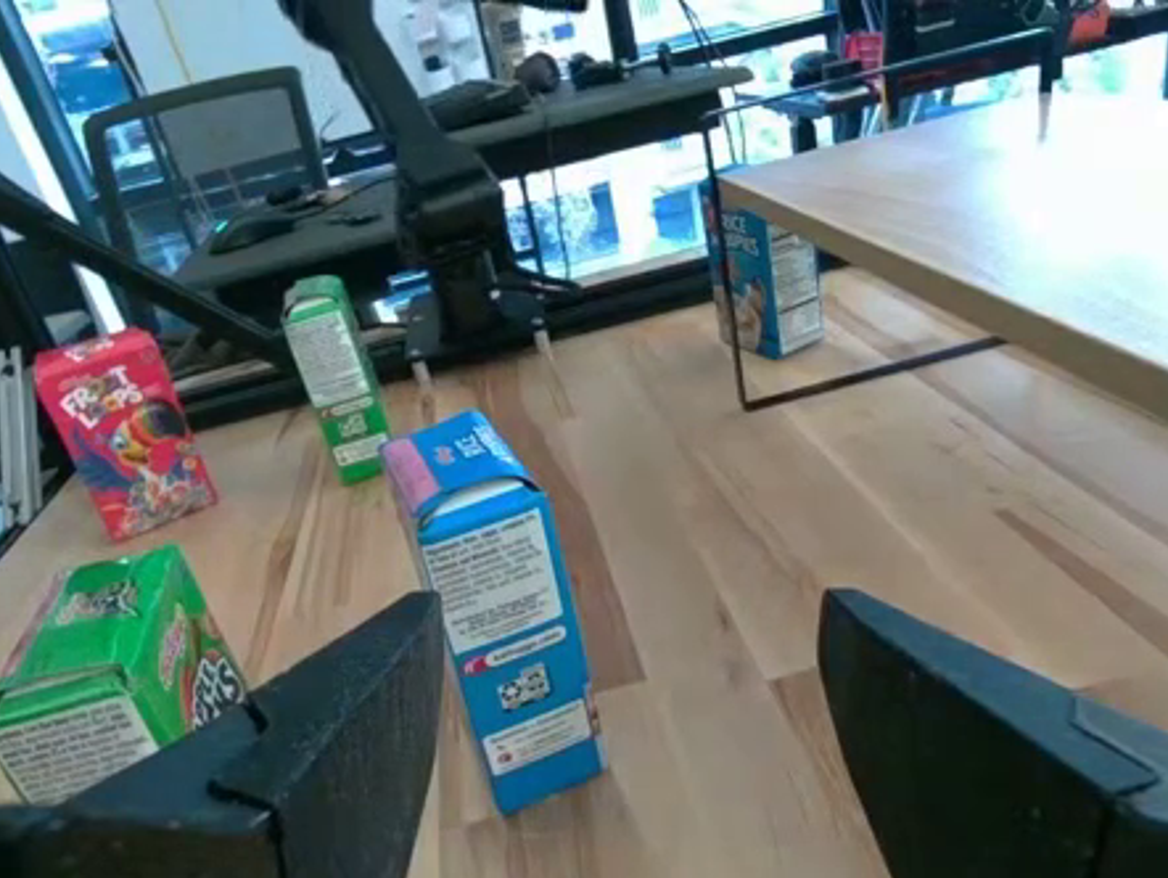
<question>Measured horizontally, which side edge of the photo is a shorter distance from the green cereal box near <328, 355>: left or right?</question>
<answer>left</answer>
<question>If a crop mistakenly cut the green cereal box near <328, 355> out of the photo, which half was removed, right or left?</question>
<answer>left</answer>
